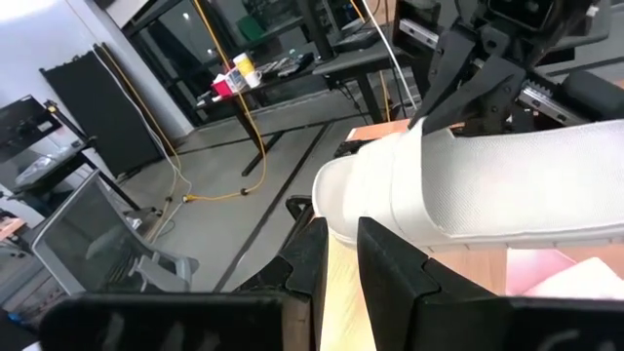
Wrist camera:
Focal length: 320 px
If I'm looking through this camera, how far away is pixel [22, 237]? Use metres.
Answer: 2.384 m.
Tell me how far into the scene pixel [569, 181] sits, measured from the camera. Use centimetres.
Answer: Roughly 20.9 cm.
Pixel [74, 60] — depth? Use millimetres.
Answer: Somewhere near 3640 mm.
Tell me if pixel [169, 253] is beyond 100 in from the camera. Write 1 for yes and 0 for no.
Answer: 0
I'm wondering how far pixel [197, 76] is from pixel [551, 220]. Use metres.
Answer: approx 4.871 m
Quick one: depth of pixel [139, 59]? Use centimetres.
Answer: The depth is 439.8 cm.
